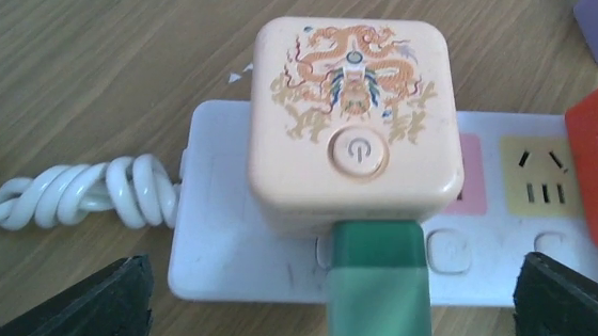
Assuming the lens faces south, is the white power strip at pixel (226, 256) west or east of the cream cube socket at pixel (355, 141)?
A. west
B. east
B
If a wiper moved leftward across the whole photo, which would it pass later, the white power strip at pixel (226, 256) or the cream cube socket at pixel (355, 141)?
A. the white power strip
B. the cream cube socket
A
